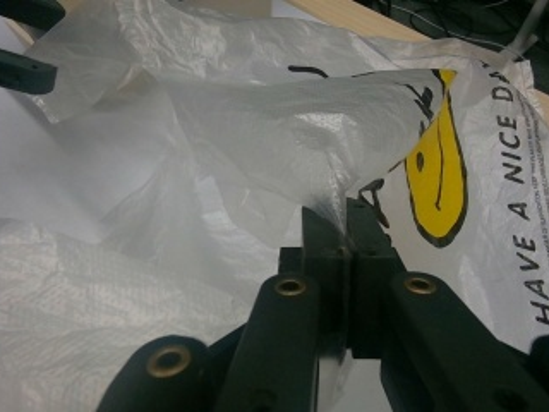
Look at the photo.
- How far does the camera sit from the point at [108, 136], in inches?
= 13.6
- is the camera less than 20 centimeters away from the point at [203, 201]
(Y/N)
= N
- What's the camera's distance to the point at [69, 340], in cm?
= 24.9
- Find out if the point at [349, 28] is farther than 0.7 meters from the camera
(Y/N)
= N
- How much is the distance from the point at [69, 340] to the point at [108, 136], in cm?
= 17.9
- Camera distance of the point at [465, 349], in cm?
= 5.2
